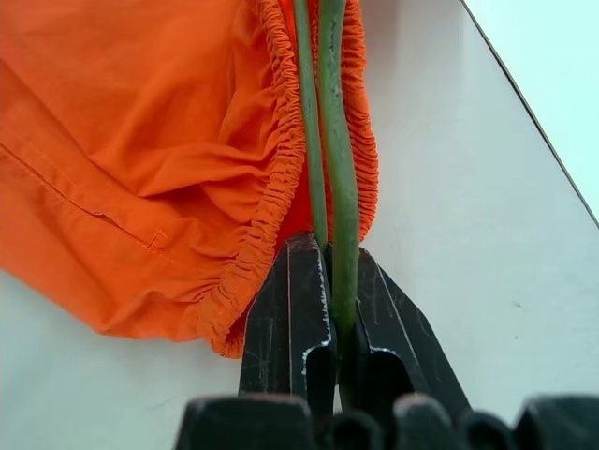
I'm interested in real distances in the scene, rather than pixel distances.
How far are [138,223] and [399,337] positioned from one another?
0.384ft

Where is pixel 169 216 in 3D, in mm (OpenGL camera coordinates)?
(-49, 3, -144)

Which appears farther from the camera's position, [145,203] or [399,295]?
[145,203]

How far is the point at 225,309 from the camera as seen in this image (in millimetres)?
108

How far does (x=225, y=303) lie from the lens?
11.0 cm

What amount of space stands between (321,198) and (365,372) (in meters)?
0.039

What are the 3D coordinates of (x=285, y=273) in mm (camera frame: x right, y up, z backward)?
(-2, -9, -71)

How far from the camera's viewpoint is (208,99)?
0.514 feet

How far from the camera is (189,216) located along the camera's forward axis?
14.6 centimetres

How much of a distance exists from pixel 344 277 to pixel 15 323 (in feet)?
0.512

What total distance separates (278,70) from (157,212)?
78 millimetres

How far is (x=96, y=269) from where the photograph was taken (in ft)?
0.471

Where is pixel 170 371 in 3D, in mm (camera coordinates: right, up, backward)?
(-52, -62, -154)

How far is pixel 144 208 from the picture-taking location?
14.7cm

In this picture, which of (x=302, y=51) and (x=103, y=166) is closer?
(x=302, y=51)

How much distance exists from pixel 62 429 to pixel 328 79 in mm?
172

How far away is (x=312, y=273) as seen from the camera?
0.230ft

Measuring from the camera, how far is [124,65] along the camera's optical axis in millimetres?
167

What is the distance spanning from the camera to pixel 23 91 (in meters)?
0.161

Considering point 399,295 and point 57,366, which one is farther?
point 57,366

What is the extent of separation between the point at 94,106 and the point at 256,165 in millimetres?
84
